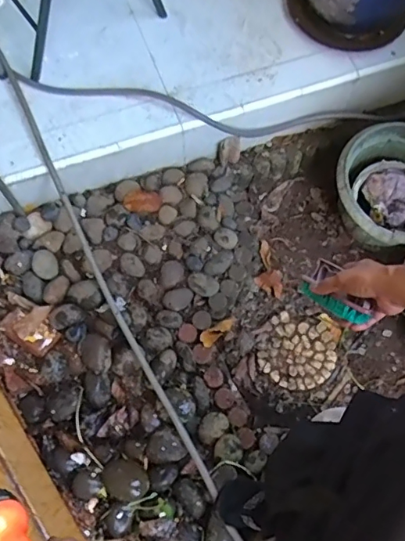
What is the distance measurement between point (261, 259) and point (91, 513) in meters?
0.882

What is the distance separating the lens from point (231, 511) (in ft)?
3.987

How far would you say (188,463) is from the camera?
4.215ft

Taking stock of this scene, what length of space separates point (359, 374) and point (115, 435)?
2.432 ft

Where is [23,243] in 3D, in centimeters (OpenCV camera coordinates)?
(-52.2, -7.7, 147.5)

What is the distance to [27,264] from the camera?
146.0cm

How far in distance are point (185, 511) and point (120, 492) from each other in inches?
6.82

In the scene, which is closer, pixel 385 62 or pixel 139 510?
pixel 139 510

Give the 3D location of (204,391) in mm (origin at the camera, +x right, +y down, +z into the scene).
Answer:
(6, 335, 1381)

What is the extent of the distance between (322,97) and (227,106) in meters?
0.299

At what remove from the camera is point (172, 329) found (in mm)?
1430

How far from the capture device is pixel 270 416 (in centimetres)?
148.8

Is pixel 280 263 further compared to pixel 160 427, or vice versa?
pixel 280 263

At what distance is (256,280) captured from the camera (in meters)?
1.599

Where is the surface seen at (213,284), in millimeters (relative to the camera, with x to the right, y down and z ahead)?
(34, 42, 1489)

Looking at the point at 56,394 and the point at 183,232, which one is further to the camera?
the point at 183,232

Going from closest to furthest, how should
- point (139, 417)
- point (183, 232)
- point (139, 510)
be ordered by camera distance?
point (139, 510)
point (139, 417)
point (183, 232)

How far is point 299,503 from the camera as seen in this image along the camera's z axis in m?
0.506

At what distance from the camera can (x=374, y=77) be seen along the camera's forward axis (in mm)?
1580

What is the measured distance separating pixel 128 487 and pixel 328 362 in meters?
0.677

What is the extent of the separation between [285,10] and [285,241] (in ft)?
2.409

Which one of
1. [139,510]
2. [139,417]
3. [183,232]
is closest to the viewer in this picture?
[139,510]

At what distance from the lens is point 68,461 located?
130.9cm
